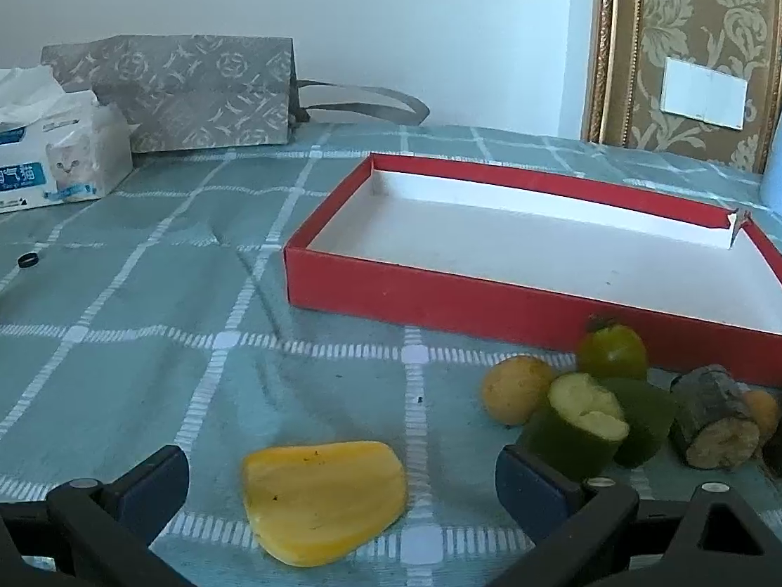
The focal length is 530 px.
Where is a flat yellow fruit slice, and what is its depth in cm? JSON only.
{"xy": [324, 502], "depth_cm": 14.9}
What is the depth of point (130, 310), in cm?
27.6
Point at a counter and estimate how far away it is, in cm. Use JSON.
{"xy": [138, 351], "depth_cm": 24.6}
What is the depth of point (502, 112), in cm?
78.0
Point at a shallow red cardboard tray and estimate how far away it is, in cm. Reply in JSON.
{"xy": [490, 298], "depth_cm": 24.5}
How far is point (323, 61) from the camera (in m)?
0.756
